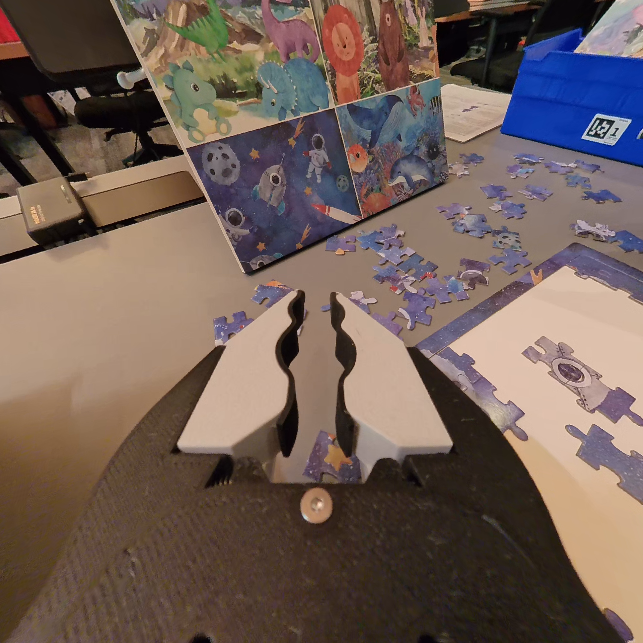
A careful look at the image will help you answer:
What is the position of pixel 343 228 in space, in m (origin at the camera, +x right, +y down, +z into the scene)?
(0.024, -0.105, 0.303)

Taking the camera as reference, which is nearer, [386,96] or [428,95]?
[386,96]

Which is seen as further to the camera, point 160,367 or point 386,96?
point 386,96

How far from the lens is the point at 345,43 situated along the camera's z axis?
25.4 cm

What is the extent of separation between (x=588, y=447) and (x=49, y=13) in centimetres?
44.1

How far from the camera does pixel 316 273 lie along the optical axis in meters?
0.268

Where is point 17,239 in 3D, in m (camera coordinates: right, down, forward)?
(-0.360, -0.097, 0.320)

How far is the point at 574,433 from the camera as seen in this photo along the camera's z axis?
16.8 cm

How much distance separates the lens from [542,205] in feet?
1.063

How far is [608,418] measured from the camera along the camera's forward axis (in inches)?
6.78

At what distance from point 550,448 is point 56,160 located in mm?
2062

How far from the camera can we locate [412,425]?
6.9cm

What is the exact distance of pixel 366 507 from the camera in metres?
0.050

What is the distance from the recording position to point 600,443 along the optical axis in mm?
163

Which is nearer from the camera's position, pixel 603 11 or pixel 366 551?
pixel 366 551

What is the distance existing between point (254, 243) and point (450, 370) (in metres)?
0.203

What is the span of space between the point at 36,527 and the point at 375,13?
1.558 feet
